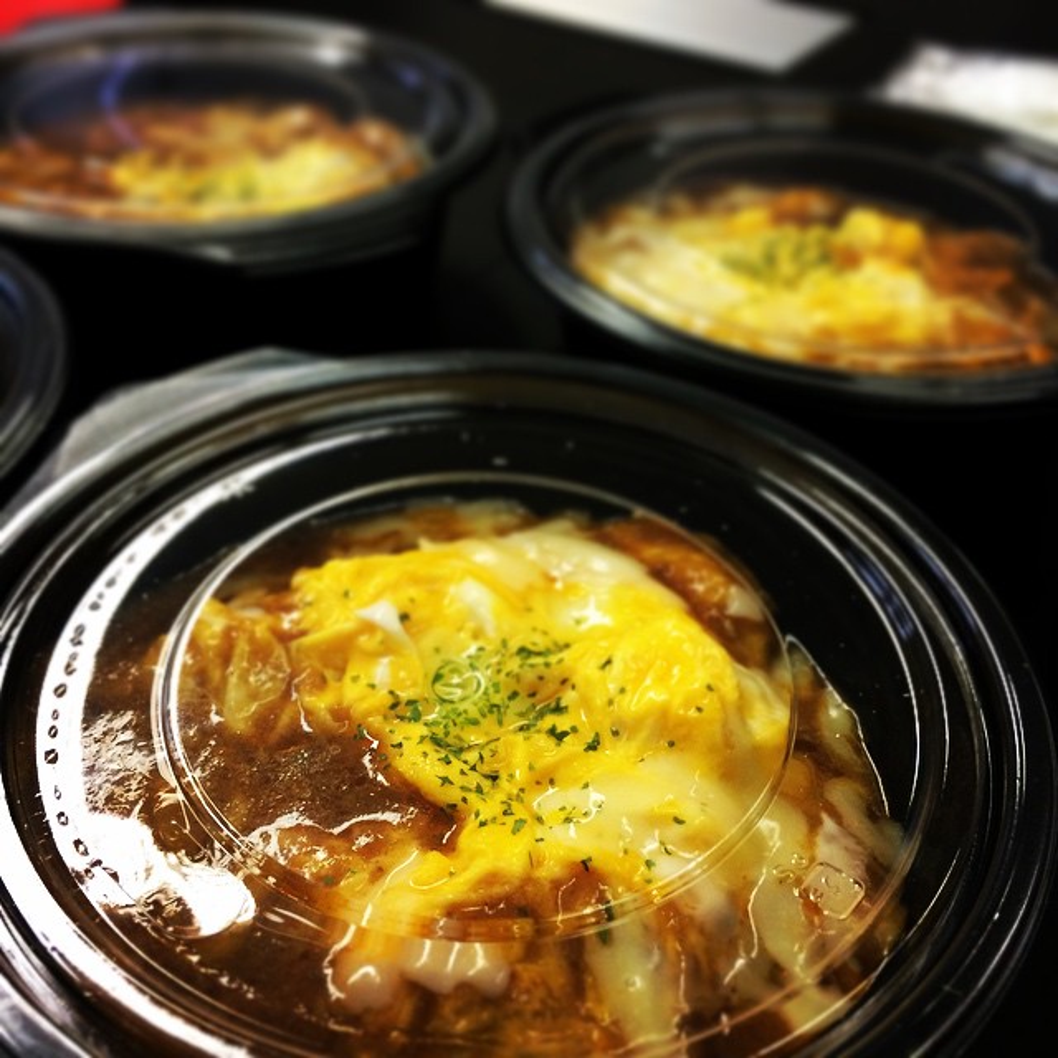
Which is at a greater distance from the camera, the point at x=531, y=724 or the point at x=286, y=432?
Between the point at x=531, y=724 and the point at x=286, y=432, the more distant from the lens is the point at x=286, y=432.
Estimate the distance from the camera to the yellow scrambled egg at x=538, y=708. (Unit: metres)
The z-distance from the camera to the yellow scrambled egg at x=538, y=708 is 0.292 m.
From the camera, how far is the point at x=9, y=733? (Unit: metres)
The distance from the camera to the point at x=9, y=733 is 0.280 m.
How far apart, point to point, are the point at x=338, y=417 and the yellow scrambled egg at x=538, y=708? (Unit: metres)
The distance from the point at x=338, y=417 to the yellow scrambled egg at x=538, y=708 is 0.084 m.
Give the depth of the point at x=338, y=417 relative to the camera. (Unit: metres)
The range from the camera to the point at x=338, y=417 is 0.346 m.
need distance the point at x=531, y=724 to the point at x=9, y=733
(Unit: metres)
A straight line from the point at x=531, y=724 to the point at x=9, y=733 would be 0.084 m long.
